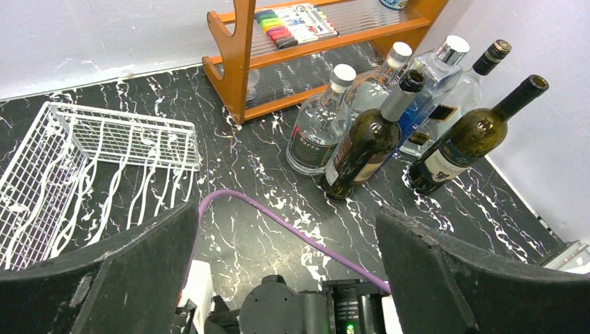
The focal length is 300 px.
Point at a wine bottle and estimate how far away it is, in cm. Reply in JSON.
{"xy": [367, 145], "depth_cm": 44.3}
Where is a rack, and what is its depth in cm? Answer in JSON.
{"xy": [365, 22], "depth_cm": 65.3}
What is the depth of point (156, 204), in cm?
51.9
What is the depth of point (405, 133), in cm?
49.9
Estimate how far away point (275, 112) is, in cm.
67.1
